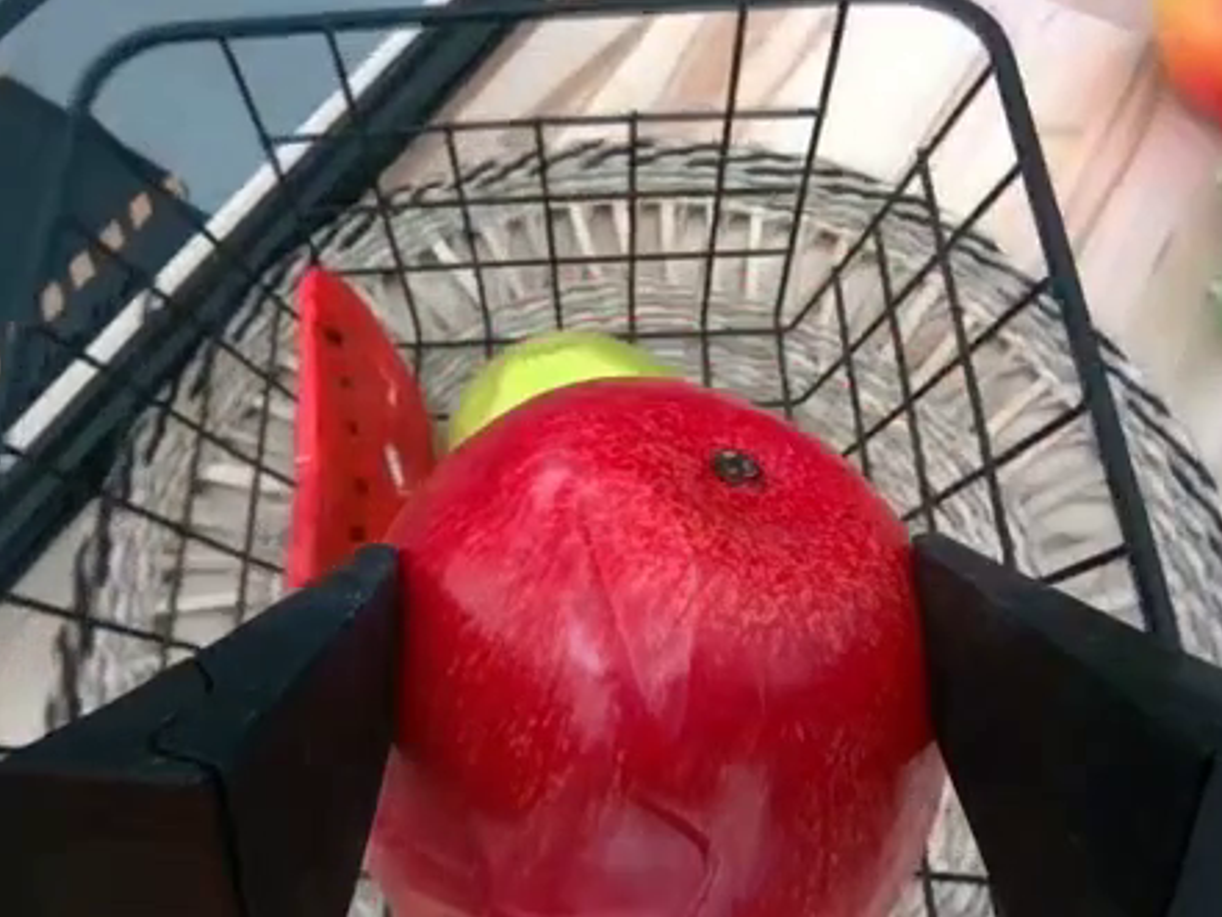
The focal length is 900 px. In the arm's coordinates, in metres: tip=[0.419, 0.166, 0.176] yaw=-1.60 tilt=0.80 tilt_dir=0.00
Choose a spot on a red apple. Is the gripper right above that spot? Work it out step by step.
Red apple: at (655, 646)
Spot straight below the gripper: (646, 585)
Offset right in the picture ≈ -0.001 m
Offset up in the picture ≈ -0.011 m
Picture right, in the arm's axes = (cos(yaw), sin(yaw)) = (cos(-1.60), sin(-1.60)) = (-0.029, -1.000)
Picture up, in the arm's axes = (-sin(yaw), cos(yaw)) = (1.000, -0.029)
Move = offset right × picture right + offset up × picture up = -0.001 × (-0.029, -1.000) + (-0.011) × (1.000, -0.029) = (-0.011, 0.001) m
New position = tip + move = (0.419, 0.166) + (-0.011, 0.001) = (0.408, 0.167) m
Length of the move = √((-0.011)² + 0.001²) = 0.011 m
Lined up (within 0.02 m)? 0.011 < 0.02, so yes
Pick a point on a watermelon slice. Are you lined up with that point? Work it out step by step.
Watermelon slice: at (347, 436)
Spot straight below the gripper: (646, 585)
Offset right in the picture ≈ -0.074 m
Offset up in the picture ≈ 0.076 m
Picture right, in the arm's axes = (cos(yaw), sin(yaw)) = (cos(-1.60), sin(-1.60)) = (-0.029, -1.000)
Picture up, in the arm's axes = (-sin(yaw), cos(yaw)) = (1.000, -0.029)
Move = offset right × picture right + offset up × picture up = -0.074 × (-0.029, -1.000) + 0.076 × (1.000, -0.029) = (0.078, 0.072) m
New position = tip + move = (0.419, 0.166) + (0.078, 0.072) = (0.497, 0.238) m
Length of the move = √(0.078² + 0.072²) = 0.106 m
Lined up (within 0.02 m)? 0.106 ≥ 0.02, so no
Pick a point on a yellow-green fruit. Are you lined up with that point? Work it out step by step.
Yellow-green fruit: at (552, 364)
Spot straight below the gripper: (646, 585)
Offset right in the picture ≈ -0.017 m
Offset up in the picture ≈ 0.091 m
Picture right, in the arm's axes = (cos(yaw), sin(yaw)) = (cos(-1.60), sin(-1.60)) = (-0.029, -1.000)
Picture up, in the arm's axes = (-sin(yaw), cos(yaw)) = (1.000, -0.029)
Move = offset right × picture right + offset up × picture up = -0.017 × (-0.029, -1.000) + 0.091 × (1.000, -0.029) = (0.091, 0.014) m
New position = tip + move = (0.419, 0.166) + (0.091, 0.014) = (0.510, 0.180) m
Length of the move = √(0.091² + 0.014²) = 0.092 m
Lined up (within 0.02 m)? 0.092 ≥ 0.02, so no
